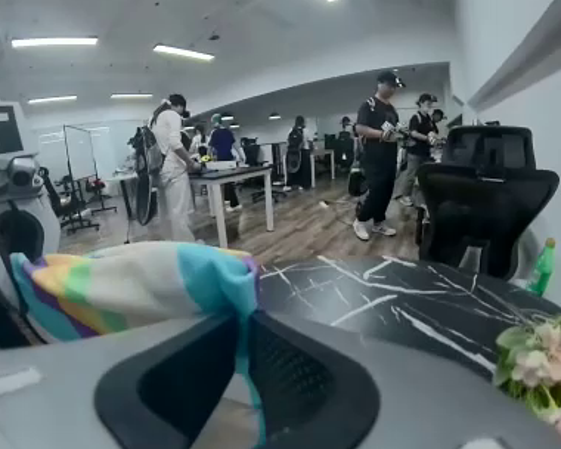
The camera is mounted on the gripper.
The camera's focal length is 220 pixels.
The distance from the camera to the surface at <383, 251> is seven feet.
The estimated distance from the surface at <325, 197> to the surface at <350, 310> is twelve feet.
The distance separating the surface at <284, 213> and the surface at <383, 251> is roughly five feet.
The camera depth at the surface at <406, 307> is one foot.
A string stretched from the surface at <335, 250> to the surface at <235, 170> would measure four feet.
Looking through the camera, the surface at <335, 250> is about seven feet away.
